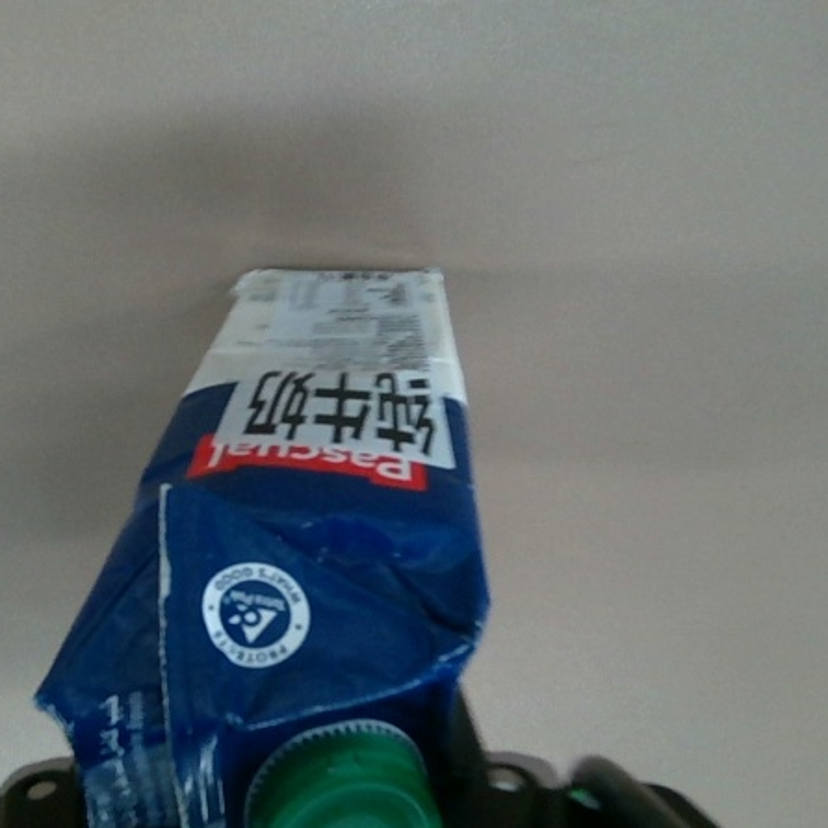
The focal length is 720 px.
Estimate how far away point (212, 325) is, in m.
0.28
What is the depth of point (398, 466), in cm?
14.2
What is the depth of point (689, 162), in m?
0.25
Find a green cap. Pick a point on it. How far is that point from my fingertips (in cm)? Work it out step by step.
Where the fingertips would meet: pixel (291, 710), depth ≈ 16.4 cm
Green cap: pixel (344, 817), depth ≈ 10.6 cm
Forward = object depth - fingertip depth = 10.6 - 16.4 = -5.8 cm
Right of the fingertips ≈ 1.2 cm
Down from the fingertips ≈ -0.5 cm
Total distance = √(forward² + right² + down²) = √((-5.8)² + 1.2² + (-0.5)²) = 5.9 cm
